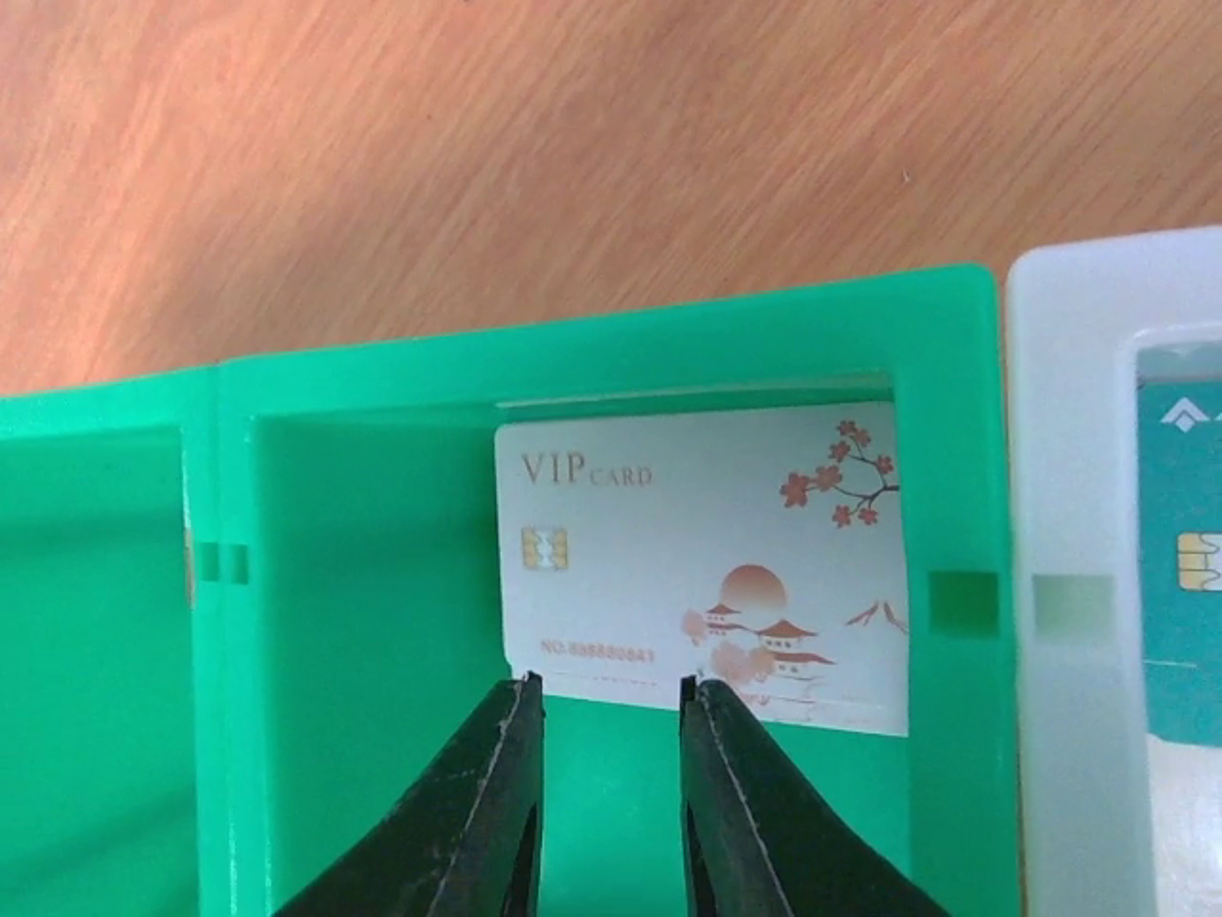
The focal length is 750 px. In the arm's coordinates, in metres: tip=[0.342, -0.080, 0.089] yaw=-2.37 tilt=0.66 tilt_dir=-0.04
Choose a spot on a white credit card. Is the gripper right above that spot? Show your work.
White credit card: pixel (722, 545)
Spot straight below the gripper: (745, 635)
Error right in the picture ≈ -0.004 m
Error up in the picture ≈ 0.017 m
Picture right, in the arm's axes = (cos(yaw), sin(yaw)) = (cos(-2.37), sin(-2.37)) = (-0.717, -0.697)
Picture up, in the arm's axes = (-sin(yaw), cos(yaw)) = (0.697, -0.717)
Move = error right × picture right + error up × picture up = -0.004 × (-0.717, -0.697) + 0.017 × (0.697, -0.717) = (0.015, -0.009) m
New position = tip + move = (0.342, -0.080) + (0.015, -0.009) = (0.357, -0.089) m
Distance to move = √(0.015² + (-0.009)²) = 0.017 m
Lined up (within 0.02 m)? 0.017 < 0.02, so yes
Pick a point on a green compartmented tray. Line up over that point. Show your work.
Green compartmented tray: pixel (337, 644)
Spot straight below the gripper: (745, 635)
Error right in the picture ≈ -0.062 m
Error up in the picture ≈ -0.001 m
Picture right, in the arm's axes = (cos(yaw), sin(yaw)) = (cos(-2.37), sin(-2.37)) = (-0.717, -0.697)
Picture up, in the arm's axes = (-sin(yaw), cos(yaw)) = (0.697, -0.717)
Move = error right × picture right + error up × picture up = -0.062 × (-0.717, -0.697) + (-0.001) × (0.697, -0.717) = (0.044, 0.044) m
New position = tip + move = (0.342, -0.080) + (0.044, 0.044) = (0.386, -0.036) m
Distance to move = √(0.044² + 0.044²) = 0.062 m
Lined up already (within 0.02 m)? 0.062 ≥ 0.02, so no
